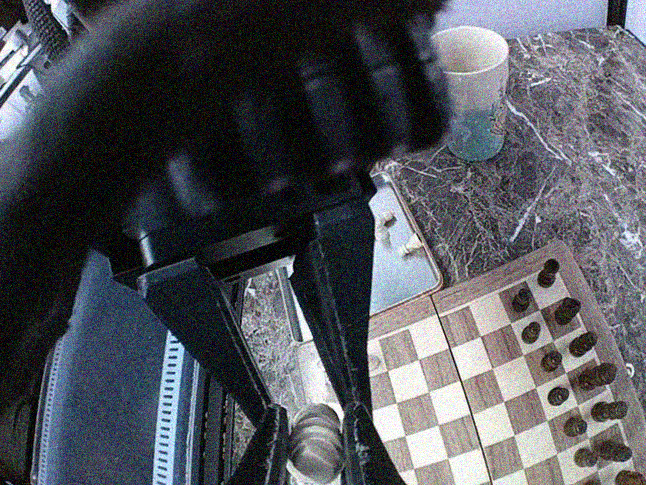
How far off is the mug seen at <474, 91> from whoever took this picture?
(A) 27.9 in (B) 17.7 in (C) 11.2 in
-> (C) 11.2 in
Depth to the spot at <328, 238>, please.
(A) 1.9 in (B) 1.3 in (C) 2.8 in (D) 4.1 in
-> (D) 4.1 in
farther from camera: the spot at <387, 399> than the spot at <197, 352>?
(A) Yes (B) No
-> (A) Yes
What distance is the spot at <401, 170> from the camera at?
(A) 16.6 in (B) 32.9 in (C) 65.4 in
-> (A) 16.6 in
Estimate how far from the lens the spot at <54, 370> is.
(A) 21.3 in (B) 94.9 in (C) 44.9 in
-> (A) 21.3 in
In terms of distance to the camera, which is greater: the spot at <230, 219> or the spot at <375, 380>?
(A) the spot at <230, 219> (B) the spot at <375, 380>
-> (B) the spot at <375, 380>
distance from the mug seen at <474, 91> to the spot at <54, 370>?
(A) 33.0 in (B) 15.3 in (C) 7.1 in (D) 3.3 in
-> (A) 33.0 in
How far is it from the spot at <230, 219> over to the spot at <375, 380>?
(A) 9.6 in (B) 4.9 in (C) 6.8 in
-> (A) 9.6 in
